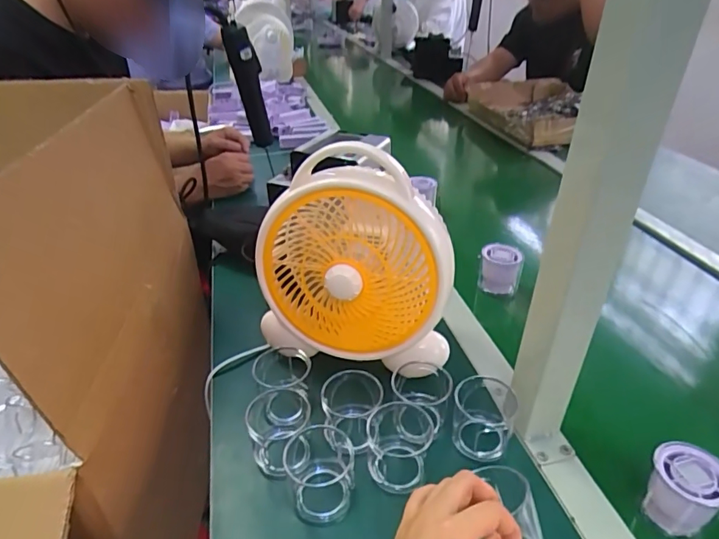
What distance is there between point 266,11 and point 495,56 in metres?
0.883

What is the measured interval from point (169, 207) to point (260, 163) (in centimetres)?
56.5

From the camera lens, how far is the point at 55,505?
34.4 centimetres

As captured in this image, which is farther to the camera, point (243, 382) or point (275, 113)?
point (275, 113)

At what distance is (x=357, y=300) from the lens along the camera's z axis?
0.508m

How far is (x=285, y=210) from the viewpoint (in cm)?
49.4

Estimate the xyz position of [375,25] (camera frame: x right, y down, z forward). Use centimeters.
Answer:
(8.1, -122.3, 240.7)

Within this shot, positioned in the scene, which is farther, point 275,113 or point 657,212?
point 275,113

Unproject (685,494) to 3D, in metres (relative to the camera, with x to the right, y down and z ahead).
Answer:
(0.258, 0.179, 0.381)

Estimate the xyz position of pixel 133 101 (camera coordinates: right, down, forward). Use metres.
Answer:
(-0.276, -0.205, 0.585)

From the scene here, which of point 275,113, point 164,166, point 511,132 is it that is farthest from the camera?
point 275,113

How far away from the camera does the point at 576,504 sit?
42.2cm

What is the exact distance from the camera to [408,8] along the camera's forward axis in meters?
2.113

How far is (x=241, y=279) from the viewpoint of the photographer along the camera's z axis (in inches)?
29.50

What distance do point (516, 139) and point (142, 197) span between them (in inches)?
37.49

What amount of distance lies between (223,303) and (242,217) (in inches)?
5.42

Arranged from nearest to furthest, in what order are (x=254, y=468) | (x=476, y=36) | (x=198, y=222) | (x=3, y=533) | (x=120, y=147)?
1. (x=3, y=533)
2. (x=254, y=468)
3. (x=120, y=147)
4. (x=198, y=222)
5. (x=476, y=36)

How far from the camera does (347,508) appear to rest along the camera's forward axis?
420 mm

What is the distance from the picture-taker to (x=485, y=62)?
188.5 centimetres

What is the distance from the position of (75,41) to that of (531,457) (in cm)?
93.2

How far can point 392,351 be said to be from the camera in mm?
535

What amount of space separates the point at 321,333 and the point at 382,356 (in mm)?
76

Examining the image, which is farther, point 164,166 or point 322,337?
point 164,166
